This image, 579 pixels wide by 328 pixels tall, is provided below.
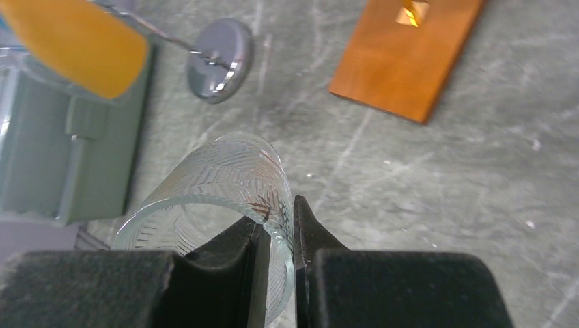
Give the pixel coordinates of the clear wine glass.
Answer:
[225, 184]

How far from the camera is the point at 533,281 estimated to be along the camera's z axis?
24.1 centimetres

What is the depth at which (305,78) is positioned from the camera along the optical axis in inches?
15.99

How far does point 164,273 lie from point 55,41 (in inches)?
12.79

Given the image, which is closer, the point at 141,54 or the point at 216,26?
the point at 141,54

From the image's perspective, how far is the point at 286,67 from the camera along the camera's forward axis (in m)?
0.43

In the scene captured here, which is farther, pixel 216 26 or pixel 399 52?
pixel 216 26

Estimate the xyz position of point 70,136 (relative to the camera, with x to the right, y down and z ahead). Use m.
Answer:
(-0.408, -0.048, 0.534)

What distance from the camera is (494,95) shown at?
276mm

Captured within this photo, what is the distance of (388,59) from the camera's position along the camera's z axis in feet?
1.05

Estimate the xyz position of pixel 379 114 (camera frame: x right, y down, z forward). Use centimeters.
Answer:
(9.7, -5.5, 33.9)

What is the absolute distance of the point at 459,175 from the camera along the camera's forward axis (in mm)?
283

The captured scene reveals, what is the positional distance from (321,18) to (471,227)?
12.55 inches

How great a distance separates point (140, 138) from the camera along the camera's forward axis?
64.1 cm

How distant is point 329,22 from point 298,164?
196 millimetres

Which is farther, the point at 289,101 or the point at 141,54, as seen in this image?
the point at 289,101

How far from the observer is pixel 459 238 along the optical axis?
276 mm

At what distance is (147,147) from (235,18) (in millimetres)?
317
